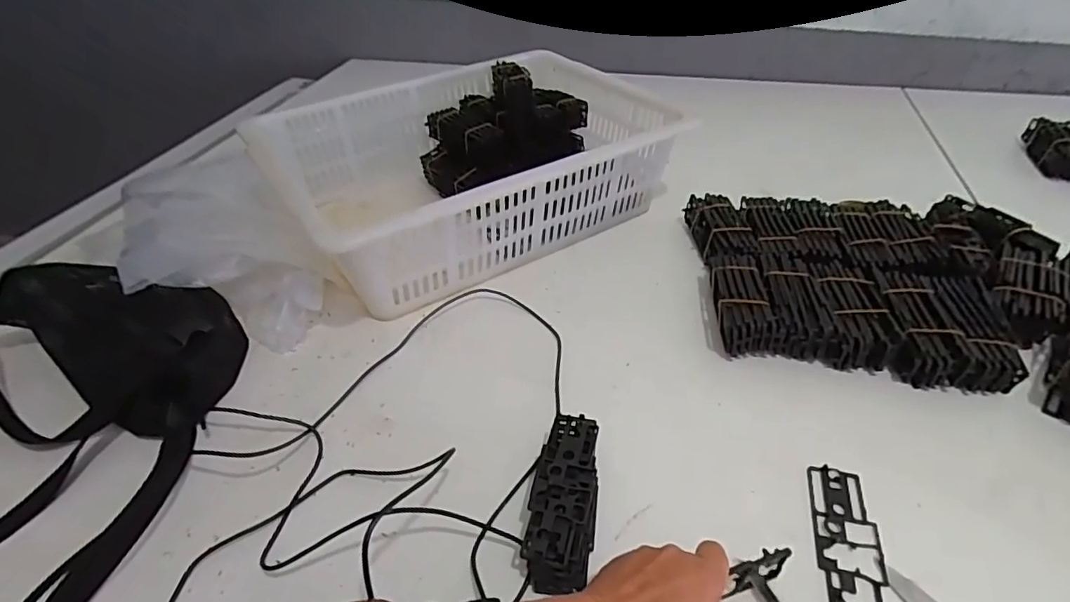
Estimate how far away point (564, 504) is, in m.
0.406
